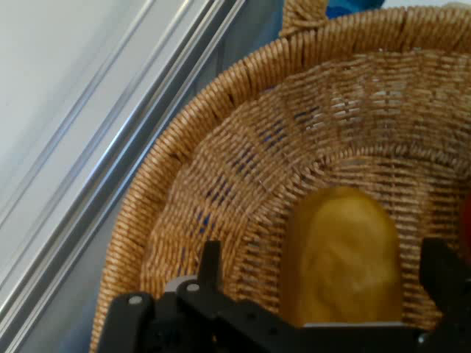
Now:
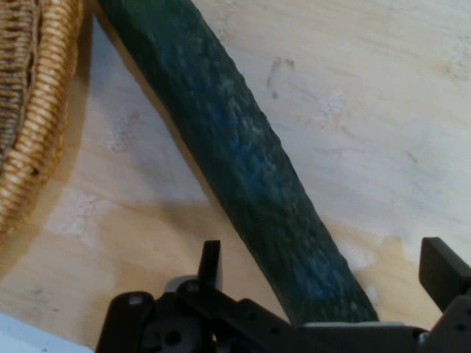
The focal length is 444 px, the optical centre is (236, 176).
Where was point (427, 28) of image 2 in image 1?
out of view
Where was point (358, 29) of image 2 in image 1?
out of view
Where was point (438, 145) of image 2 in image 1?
out of view
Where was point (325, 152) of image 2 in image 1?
out of view
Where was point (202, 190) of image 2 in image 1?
out of view
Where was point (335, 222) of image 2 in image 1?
out of view
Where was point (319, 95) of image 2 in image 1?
out of view
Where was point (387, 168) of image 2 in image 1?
out of view
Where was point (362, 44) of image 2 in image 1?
out of view
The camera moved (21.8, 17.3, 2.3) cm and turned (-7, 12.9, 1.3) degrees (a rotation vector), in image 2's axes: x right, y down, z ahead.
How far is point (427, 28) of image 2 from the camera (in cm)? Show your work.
Match in image 1: out of view, so can't triangulate
Depth ≈ 23.2 cm
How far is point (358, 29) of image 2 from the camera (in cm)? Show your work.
Match in image 1: out of view, so can't triangulate
Depth ≈ 23.5 cm
